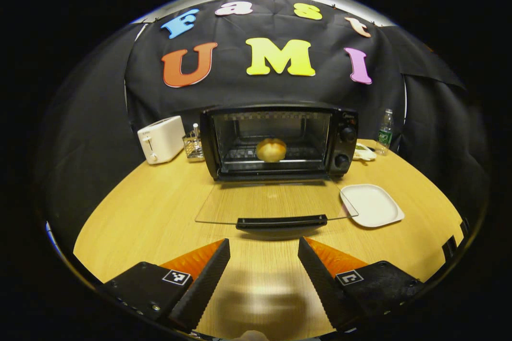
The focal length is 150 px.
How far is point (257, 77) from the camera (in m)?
0.572
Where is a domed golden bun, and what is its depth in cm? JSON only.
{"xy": [271, 147], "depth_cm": 32.9}
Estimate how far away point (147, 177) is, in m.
0.395
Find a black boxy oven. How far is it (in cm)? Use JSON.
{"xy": [314, 126], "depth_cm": 38.7}
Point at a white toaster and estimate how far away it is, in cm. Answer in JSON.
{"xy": [160, 136], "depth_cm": 41.1}
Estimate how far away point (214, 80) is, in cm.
55.3
